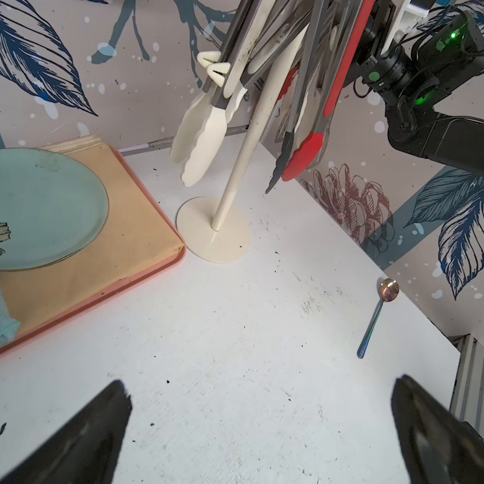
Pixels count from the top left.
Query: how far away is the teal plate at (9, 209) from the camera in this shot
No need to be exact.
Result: around 360 millimetres
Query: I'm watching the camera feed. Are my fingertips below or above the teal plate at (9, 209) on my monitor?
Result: below
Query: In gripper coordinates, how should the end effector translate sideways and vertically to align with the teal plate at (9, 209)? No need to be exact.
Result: 327 millimetres to the left; 44 millimetres down
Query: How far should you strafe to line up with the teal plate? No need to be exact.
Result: 327 millimetres to the left
